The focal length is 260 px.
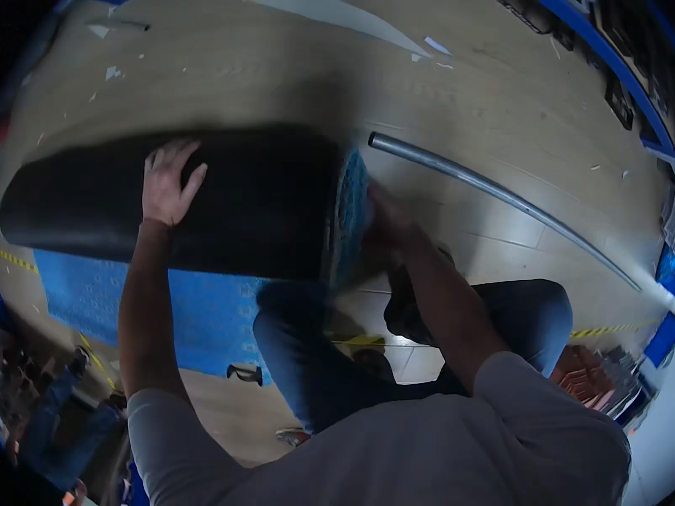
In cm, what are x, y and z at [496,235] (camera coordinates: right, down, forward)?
(44.2, -5.3, 62.8)

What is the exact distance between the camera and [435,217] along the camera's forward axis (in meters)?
0.604

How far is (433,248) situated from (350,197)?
14.9cm

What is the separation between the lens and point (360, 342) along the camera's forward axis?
739 mm

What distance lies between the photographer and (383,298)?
67.4 cm

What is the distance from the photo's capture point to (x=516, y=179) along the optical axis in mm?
509

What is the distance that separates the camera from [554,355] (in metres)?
0.244

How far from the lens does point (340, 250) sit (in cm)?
37.4

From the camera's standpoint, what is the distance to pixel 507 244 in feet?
2.053

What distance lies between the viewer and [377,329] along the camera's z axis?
28.57 inches

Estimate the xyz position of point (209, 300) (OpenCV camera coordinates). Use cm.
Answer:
(-37.5, 13.4, 68.1)

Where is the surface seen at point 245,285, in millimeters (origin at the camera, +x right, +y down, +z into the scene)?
(-242, 82, 647)

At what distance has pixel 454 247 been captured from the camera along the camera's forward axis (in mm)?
614

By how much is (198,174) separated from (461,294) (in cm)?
42.2
